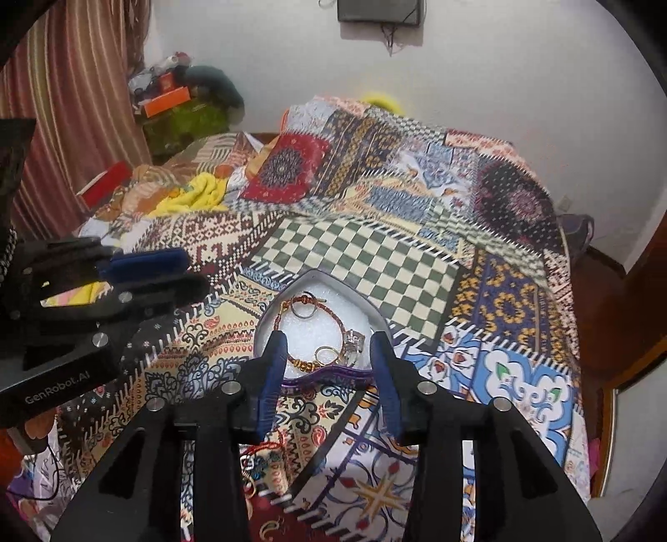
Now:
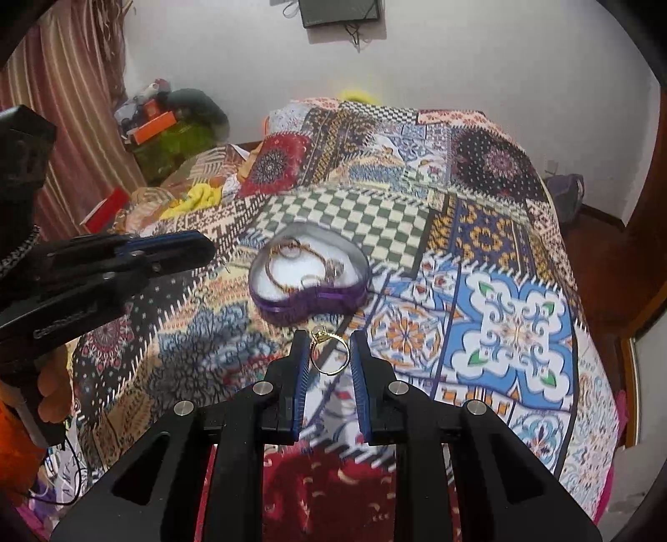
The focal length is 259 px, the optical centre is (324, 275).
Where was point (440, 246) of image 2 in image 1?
[464, 314]
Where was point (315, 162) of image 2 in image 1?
[332, 172]
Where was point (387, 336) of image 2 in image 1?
hidden
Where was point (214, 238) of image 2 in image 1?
[213, 258]
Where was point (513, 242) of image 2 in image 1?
[534, 314]
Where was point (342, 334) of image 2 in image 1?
[352, 413]
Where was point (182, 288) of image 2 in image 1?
[174, 319]
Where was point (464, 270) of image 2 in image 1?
[484, 347]
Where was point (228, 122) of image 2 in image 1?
[244, 107]
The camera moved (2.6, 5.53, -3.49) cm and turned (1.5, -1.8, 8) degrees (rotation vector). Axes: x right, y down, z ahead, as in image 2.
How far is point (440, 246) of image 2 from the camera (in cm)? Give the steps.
Match in image 1: (464, 314)
Lens distortion: too large to triangulate
Depth ~ 25.8 cm
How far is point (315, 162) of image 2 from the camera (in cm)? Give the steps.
Match in image 1: (332, 172)
Lens distortion: too large to triangulate
Depth ~ 57.5 cm
